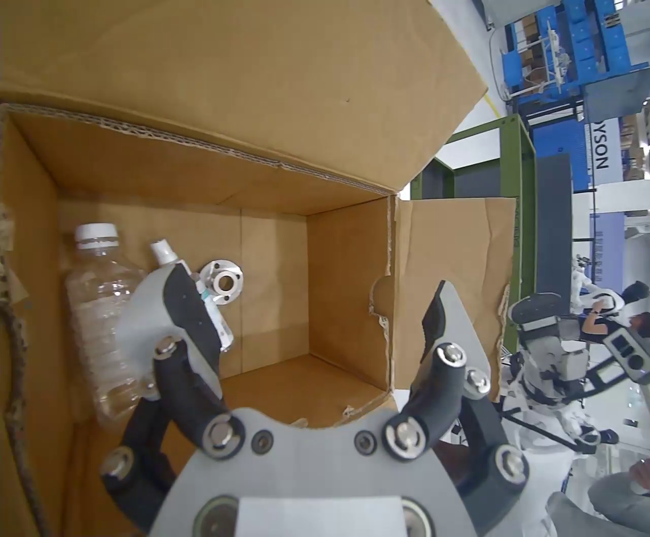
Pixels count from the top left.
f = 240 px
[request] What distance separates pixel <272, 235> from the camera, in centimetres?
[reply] 35.5 cm
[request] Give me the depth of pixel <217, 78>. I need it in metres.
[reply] 0.126 m
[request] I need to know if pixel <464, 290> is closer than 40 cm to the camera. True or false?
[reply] True
